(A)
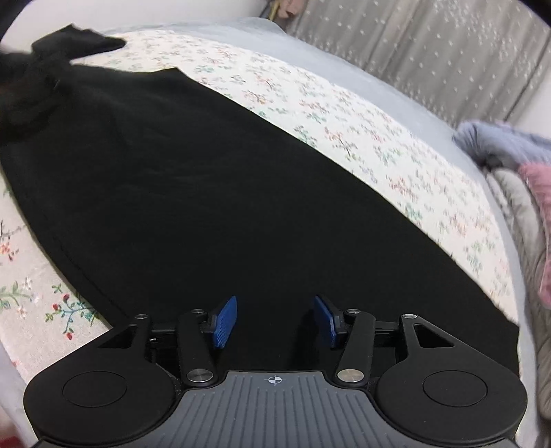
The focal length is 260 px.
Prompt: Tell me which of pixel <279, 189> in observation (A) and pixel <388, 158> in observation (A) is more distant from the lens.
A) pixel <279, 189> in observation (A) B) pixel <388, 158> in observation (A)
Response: B

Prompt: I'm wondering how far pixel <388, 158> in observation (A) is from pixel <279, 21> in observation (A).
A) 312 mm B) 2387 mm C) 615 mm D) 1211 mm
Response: B

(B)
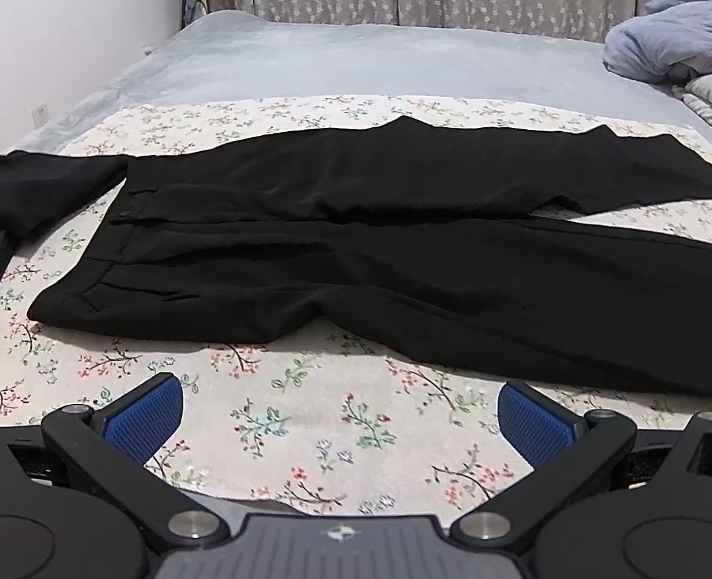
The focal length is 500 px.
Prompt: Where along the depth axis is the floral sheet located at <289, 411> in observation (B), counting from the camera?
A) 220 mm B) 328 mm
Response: B

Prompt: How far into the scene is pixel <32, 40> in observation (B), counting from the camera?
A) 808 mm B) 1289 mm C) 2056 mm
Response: B

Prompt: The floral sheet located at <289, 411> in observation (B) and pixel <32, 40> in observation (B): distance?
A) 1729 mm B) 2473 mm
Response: A

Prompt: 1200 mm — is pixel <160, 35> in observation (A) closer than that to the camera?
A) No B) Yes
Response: B

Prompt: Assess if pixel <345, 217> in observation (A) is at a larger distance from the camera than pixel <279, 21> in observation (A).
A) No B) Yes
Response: A

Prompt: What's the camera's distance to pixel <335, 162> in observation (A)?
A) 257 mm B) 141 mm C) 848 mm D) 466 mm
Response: A

